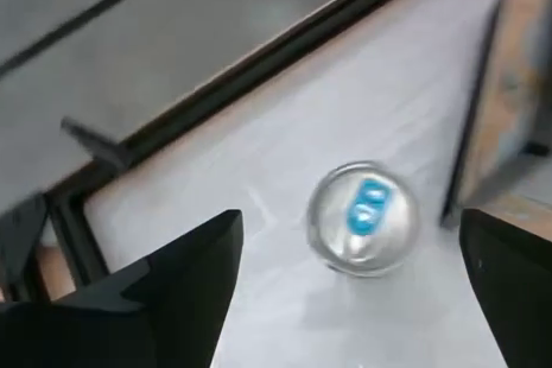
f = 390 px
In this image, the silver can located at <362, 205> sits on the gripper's right.
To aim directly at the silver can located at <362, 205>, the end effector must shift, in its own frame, down.
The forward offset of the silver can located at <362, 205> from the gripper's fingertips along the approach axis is 66 millimetres.
